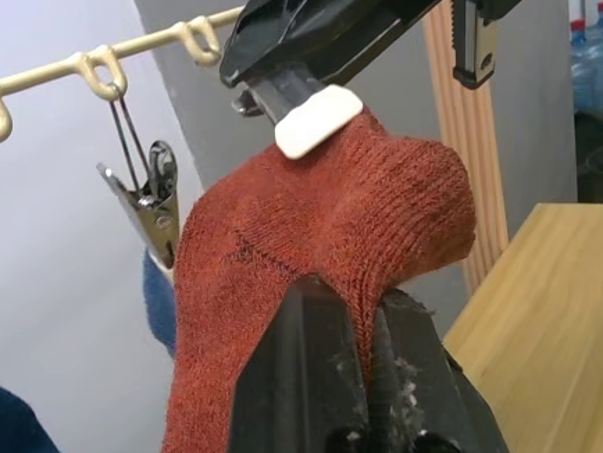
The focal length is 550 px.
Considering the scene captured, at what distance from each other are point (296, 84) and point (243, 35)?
1.9 centimetres

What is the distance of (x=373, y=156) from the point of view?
0.107 metres

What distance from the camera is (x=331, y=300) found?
0.085 m

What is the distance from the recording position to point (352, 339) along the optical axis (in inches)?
2.93

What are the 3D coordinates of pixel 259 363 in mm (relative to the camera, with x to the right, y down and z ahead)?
(-6, 18, 72)

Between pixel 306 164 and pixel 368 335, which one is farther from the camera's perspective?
pixel 306 164

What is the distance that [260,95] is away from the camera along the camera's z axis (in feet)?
0.436

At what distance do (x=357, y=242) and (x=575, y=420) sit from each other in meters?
0.299

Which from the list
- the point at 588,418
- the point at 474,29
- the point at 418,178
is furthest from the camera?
the point at 588,418

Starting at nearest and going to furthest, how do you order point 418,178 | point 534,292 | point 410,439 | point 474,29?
point 410,439 < point 418,178 < point 474,29 < point 534,292

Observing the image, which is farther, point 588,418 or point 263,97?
point 588,418

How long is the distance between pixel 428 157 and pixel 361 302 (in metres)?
0.032

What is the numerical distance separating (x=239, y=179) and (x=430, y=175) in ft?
0.168

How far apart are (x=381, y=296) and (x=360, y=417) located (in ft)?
0.088

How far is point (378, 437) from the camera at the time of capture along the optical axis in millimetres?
67

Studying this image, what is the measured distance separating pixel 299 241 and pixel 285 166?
0.022m

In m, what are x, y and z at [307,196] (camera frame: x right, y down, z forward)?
(0.001, -0.006, 0.114)

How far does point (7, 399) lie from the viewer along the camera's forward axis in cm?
18.9

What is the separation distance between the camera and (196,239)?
133mm

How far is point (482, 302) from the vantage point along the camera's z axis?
457mm

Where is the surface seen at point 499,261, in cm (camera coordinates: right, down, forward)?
(17.9, 3.2, 49.9)

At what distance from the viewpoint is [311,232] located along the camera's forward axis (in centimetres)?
10.8
